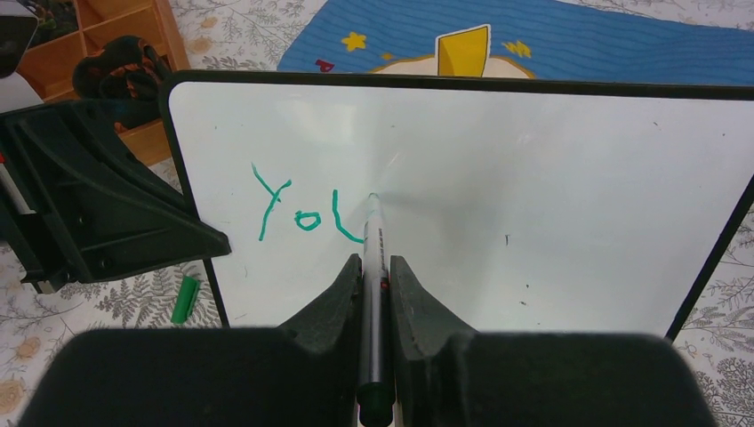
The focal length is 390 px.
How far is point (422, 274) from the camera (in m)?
0.234
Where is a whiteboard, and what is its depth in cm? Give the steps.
Position in the image: (558, 196)
Edge pixels: (195, 203), (728, 217)
Apparent span = √((728 − 195)² + (217 − 203)²) = 533 px
Real span ≈ 28.8 cm
Depth = focal length × real span / apparent span = 390 × 28.8 / 533 = 21.1 cm
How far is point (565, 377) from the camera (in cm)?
3.1
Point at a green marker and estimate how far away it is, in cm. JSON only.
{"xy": [189, 285], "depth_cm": 34.2}
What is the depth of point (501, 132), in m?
0.184
